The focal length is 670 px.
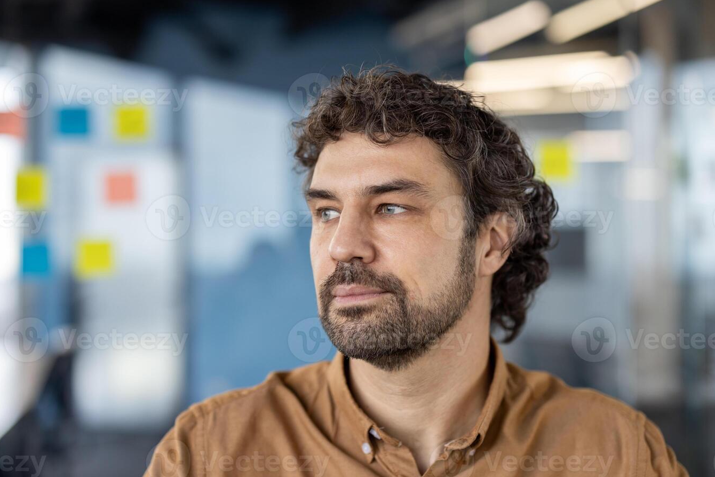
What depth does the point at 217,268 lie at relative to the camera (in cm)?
293

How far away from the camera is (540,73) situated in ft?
9.56

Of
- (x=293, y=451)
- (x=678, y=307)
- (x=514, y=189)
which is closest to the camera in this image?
(x=293, y=451)

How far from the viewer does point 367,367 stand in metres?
1.60

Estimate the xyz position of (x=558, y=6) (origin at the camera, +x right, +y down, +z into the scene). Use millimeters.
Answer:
(860, -990, 2891)

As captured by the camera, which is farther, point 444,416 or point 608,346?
point 608,346

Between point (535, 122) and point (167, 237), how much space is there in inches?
65.5

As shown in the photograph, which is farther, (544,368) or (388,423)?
(544,368)

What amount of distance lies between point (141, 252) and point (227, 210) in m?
0.42

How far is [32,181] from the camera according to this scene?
2883mm

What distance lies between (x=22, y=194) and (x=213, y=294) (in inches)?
36.3

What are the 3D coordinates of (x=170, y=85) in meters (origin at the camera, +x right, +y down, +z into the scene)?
(-0.82, -0.67, 2.93)

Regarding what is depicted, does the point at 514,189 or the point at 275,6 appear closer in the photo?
the point at 514,189

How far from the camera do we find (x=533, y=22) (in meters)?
2.91

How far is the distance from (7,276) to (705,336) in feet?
9.76

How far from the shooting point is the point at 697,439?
2848 mm

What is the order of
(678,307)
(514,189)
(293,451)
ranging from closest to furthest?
(293,451)
(514,189)
(678,307)

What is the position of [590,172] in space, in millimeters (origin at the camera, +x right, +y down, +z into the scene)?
(987, -281, 2874)

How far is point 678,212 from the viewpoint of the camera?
285 cm

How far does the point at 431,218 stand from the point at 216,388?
171 centimetres

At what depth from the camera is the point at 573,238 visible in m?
2.90

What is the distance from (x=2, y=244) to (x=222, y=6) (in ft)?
4.59

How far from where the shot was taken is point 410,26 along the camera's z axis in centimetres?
291
